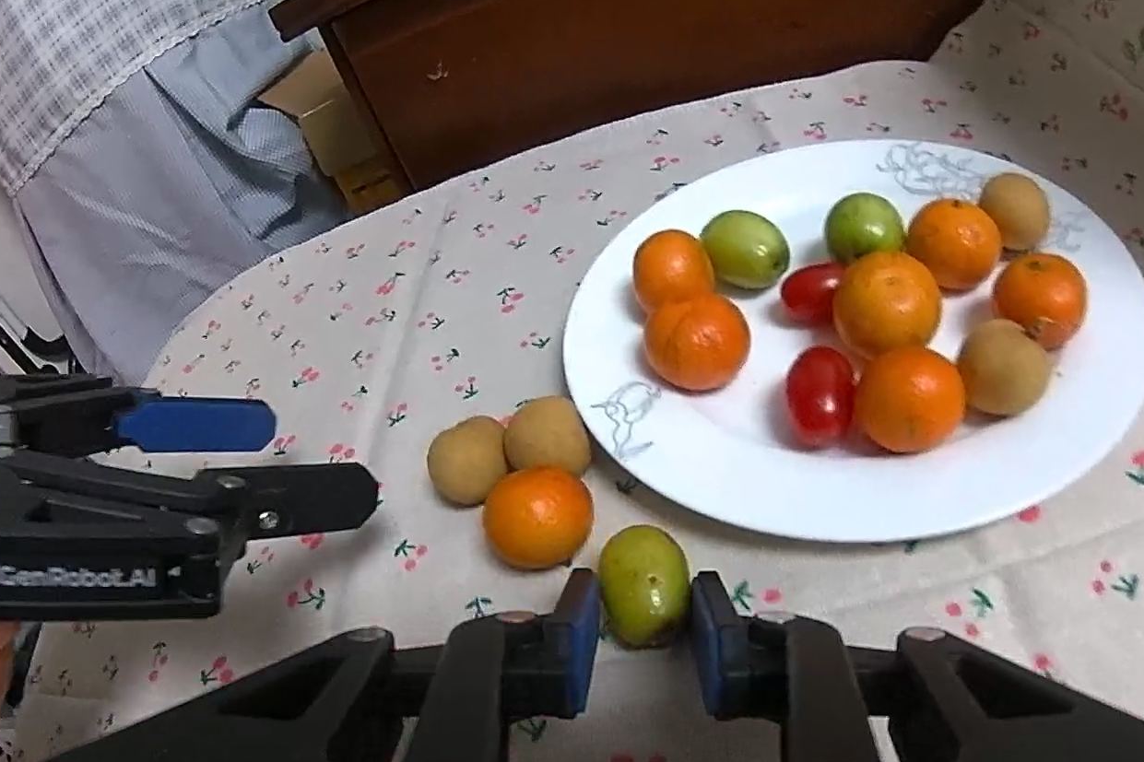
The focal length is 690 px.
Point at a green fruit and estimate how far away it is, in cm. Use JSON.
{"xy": [645, 585], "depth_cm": 14.5}
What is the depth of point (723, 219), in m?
0.24
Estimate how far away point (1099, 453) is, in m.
0.15
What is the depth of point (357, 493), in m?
0.17
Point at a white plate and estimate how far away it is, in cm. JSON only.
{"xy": [1066, 468], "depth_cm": 15.1}
